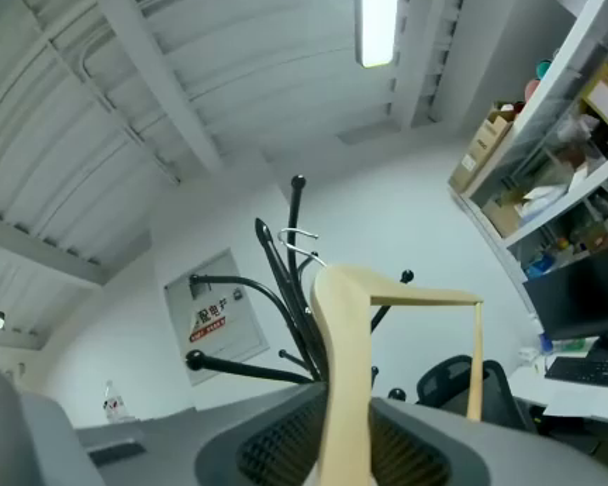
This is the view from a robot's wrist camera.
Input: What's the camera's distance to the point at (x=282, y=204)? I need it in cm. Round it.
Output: 124
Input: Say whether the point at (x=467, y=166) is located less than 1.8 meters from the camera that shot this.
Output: Yes.
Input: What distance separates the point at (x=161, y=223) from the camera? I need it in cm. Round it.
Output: 138
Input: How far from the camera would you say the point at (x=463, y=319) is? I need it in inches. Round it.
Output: 34
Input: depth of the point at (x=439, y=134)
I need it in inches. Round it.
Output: 64
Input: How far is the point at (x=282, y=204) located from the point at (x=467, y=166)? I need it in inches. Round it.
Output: 44
